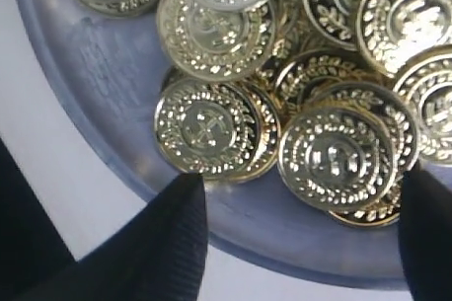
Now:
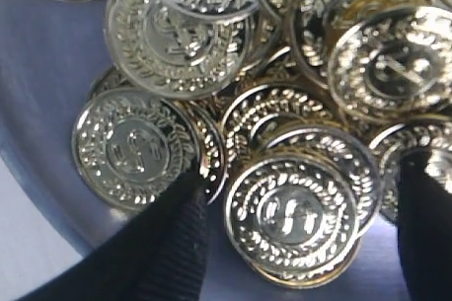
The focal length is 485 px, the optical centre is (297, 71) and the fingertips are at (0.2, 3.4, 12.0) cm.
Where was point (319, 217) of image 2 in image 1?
[359, 155]
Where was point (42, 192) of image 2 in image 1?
[136, 180]
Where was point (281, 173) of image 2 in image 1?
[316, 125]
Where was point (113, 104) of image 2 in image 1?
[180, 92]
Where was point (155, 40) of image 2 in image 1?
[200, 37]
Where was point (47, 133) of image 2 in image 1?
[130, 129]
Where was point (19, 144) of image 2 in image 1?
[110, 144]
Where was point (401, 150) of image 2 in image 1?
[423, 87]
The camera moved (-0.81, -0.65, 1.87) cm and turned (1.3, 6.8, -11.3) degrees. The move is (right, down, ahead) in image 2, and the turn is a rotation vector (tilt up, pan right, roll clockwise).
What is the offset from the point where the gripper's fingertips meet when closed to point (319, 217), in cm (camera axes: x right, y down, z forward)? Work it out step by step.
In image 1: (359, 155)
Lens distortion: small
With the camera's turn undone = (359, 155) rotated by (-1.3, -6.8, 11.3) degrees = (283, 171)
Shift in y = 171 - 217 = -46 px
Pixels from centre = 171 - 71 = 100 px
Depth = (focal length * move down - pixels from centre * move ahead) / shift = (485 * (-0.65) - 100 * 1.87) / (-46) = (-315.25 - 187) / (-46) = -502.25 / (-46) = 10.9 cm
Right of the camera = (x - centre x) * depth / focal length = (319 - 297) * 10.9 / 485 = 0.5 cm
Down from the camera = (y - centre y) * depth / focal length = (217 - 71) * 10.9 / 485 = 3.3 cm
Offset = (right, down, depth) - fingertips = (0.5, 3.3, 10.9) - (0.2, 3.4, 12.0) = (0.3, -0.1, -1.1) cm
Is that point where the fingertips would close? yes
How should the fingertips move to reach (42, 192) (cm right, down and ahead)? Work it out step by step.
In image 1: (136, 180)
Lens distortion: small
With the camera's turn undone = (136, 180) rotated by (-1.3, -6.8, 11.3) degrees = (48, 156)
Shift in y = 156 - 192 = -36 px
Pixels from centre = 156 - 71 = 85 px
Depth = (focal length * move down - pixels from centre * move ahead) / shift = (485 * (-0.65) - 85 * 1.87) / (-36) = (-315.25 - 158.95) / (-36) = -474.2 / (-36) = 13.2 cm
Right of the camera = (x - centre x) * depth / focal length = (42 - 297) * 13.2 / 485 = -6.9 cm
Down from the camera = (y - centre y) * depth / focal length = (192 - 71) * 13.2 / 485 = 3.3 cm
Offset = (right, down, depth) - fingertips = (-6.9, 3.3, 13.2) - (0.2, 3.4, 12.0) = (-7.1, -0.1, 1.2) cm
Is that point where the fingertips would close? no
